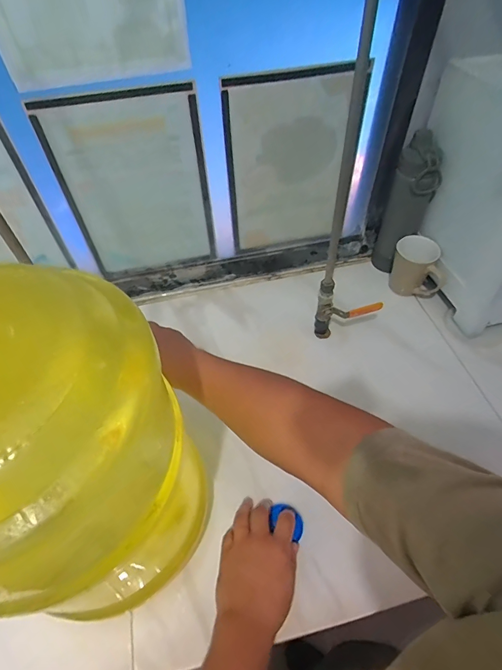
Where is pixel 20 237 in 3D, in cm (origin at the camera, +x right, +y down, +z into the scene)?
(-39.4, -16.7, 64.4)

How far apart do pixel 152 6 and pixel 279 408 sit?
0.505 m

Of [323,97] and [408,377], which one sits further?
[408,377]

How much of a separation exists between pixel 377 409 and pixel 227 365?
331mm

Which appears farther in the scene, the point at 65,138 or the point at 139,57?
the point at 65,138

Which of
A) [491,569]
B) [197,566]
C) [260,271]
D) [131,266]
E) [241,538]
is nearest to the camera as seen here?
[491,569]

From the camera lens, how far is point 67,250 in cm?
67.9

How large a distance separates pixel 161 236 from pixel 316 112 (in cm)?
33.3

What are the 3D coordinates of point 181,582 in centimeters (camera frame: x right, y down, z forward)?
(-9.1, 32.3, 49.0)

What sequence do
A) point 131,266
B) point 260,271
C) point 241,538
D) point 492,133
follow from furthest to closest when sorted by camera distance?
point 260,271, point 131,266, point 492,133, point 241,538

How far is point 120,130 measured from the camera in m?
0.561

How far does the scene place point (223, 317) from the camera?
752 mm

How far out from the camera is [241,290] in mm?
797

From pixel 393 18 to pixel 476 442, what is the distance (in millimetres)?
666

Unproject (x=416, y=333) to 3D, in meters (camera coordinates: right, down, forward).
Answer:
(0.316, -0.003, 0.715)

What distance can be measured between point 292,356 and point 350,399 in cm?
12.7

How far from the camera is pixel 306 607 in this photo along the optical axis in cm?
46.5

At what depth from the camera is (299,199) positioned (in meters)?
0.683

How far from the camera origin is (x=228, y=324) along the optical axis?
74.2 centimetres

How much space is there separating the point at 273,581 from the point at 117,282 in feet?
1.917

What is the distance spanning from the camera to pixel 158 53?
0.492m

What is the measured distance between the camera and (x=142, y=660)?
44.5 centimetres

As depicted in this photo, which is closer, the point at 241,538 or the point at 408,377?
the point at 241,538
